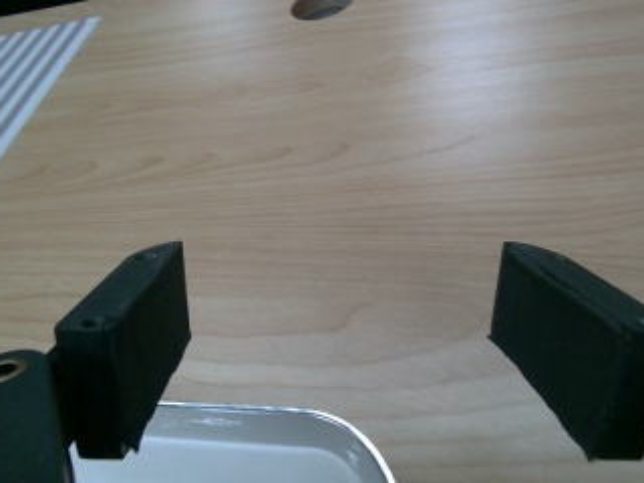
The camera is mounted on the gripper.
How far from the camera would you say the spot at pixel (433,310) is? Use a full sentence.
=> The spot at pixel (433,310) sits 0.178 meters from the camera.
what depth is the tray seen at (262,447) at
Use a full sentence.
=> Seen from the camera, the tray seen at (262,447) lies at a depth of 0.156 meters.
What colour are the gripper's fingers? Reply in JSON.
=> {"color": "black"}
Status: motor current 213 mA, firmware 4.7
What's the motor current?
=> 213 mA
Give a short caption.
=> Robot gripper above a wooden table
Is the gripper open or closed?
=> It's open.
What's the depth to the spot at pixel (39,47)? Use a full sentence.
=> The photo places the spot at pixel (39,47) at a depth of 0.406 meters.
